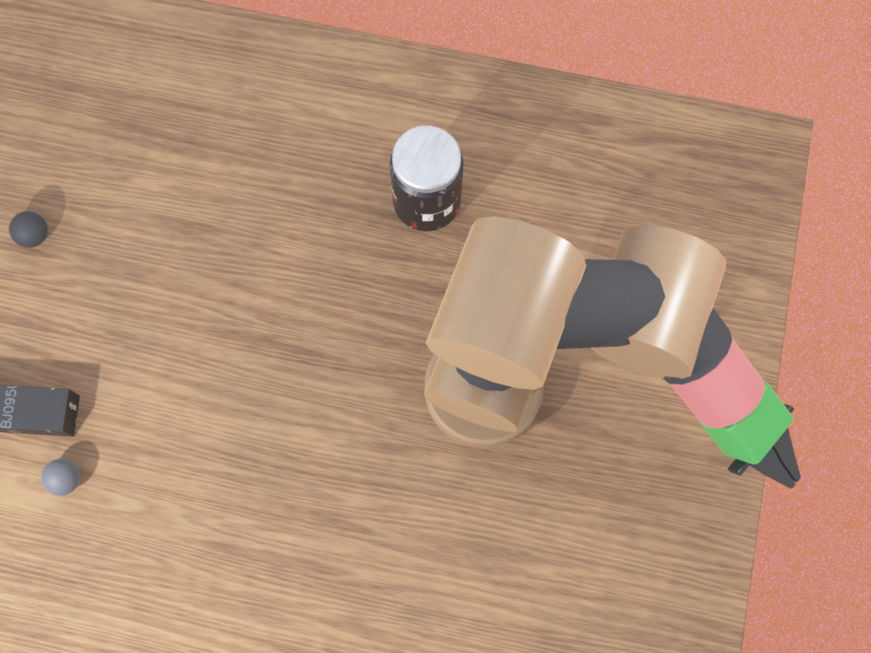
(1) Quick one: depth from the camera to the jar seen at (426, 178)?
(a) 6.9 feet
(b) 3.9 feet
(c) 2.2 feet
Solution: (b)
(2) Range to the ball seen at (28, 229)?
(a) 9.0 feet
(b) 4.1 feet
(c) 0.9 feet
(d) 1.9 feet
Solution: (b)
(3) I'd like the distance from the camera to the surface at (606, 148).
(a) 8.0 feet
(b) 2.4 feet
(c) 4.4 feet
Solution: (c)
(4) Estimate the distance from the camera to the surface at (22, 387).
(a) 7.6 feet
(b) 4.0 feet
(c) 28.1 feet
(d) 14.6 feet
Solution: (b)
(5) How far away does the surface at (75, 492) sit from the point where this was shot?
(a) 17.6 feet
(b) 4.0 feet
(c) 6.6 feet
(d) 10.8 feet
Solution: (b)
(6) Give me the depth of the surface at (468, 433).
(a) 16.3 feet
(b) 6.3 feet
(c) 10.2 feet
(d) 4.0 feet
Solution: (d)
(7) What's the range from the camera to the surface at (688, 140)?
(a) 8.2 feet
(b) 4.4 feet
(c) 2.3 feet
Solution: (b)
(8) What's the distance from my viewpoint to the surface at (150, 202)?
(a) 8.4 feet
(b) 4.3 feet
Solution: (b)
